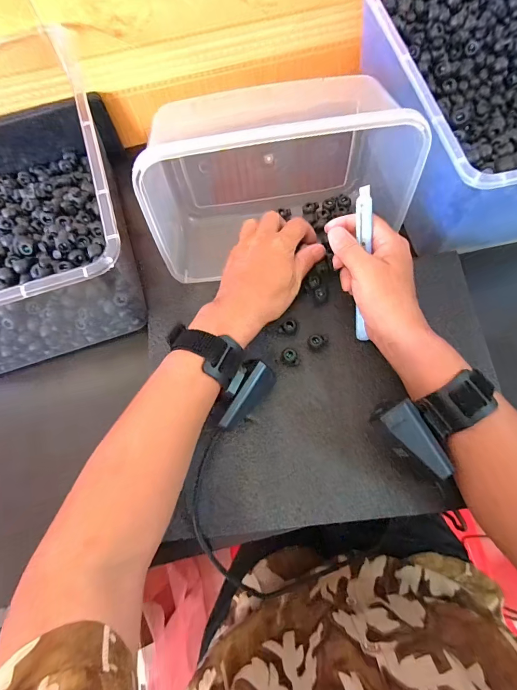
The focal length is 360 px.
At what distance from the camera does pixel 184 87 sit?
17.49 inches

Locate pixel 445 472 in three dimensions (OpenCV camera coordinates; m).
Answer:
(0.147, 0.100, 0.285)

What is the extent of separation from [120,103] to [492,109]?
1.380 feet

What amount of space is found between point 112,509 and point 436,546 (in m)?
0.391

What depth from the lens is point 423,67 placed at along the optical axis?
369 millimetres

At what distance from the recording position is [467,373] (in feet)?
0.937

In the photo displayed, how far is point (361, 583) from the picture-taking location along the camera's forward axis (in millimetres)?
399

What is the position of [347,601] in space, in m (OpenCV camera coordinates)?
(0.093, 0.268, 0.378)

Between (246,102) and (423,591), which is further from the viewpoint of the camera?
(423,591)

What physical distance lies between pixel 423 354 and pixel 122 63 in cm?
44.2

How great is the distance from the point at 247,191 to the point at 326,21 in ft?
0.704

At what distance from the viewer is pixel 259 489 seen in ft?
1.071

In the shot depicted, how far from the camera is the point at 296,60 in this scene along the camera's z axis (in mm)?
440

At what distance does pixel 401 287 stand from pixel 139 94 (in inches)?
15.49

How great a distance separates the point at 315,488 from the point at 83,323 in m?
0.265

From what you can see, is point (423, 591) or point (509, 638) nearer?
point (509, 638)

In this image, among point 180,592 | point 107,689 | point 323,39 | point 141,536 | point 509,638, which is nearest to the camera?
point 107,689

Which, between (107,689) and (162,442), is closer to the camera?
(107,689)

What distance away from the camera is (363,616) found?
339 millimetres

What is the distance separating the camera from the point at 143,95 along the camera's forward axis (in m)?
0.441

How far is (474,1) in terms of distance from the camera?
37.7 cm

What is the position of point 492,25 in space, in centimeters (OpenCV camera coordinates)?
(24.4, -33.3, 37.5)

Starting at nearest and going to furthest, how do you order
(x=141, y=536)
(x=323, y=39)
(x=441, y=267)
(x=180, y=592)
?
(x=141, y=536), (x=441, y=267), (x=323, y=39), (x=180, y=592)
